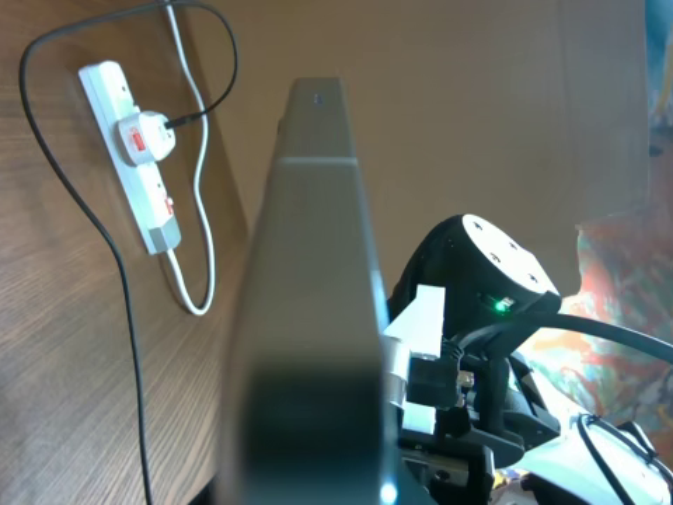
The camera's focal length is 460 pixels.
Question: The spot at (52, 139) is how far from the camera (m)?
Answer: 0.371 metres

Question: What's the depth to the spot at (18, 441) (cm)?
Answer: 27.9 centimetres

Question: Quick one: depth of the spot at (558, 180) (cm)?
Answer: 89.5 centimetres

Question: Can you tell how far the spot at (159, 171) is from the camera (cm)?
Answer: 56.5 centimetres

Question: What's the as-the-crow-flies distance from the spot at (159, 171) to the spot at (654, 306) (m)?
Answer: 2.768 metres

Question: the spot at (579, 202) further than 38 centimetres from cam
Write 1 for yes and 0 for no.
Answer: 1

